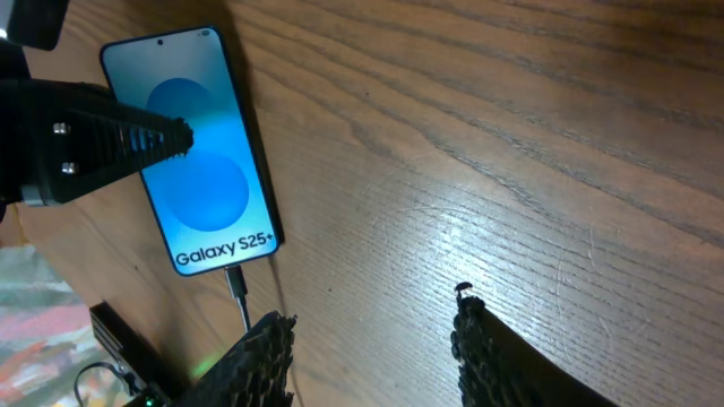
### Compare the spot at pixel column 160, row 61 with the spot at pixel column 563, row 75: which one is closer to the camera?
The spot at pixel column 563, row 75.

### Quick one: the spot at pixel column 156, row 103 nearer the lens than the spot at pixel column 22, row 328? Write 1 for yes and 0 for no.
1

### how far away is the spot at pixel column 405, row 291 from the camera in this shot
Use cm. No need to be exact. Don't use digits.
Twenty-one centimetres.

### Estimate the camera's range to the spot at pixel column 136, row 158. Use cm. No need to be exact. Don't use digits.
Twenty-two centimetres.

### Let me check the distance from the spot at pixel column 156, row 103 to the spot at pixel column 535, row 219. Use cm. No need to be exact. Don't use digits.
Twenty-two centimetres.

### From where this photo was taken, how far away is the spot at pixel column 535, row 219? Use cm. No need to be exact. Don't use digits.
Sixteen centimetres.

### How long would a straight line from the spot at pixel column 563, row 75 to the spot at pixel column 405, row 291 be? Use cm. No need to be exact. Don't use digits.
Fourteen centimetres.

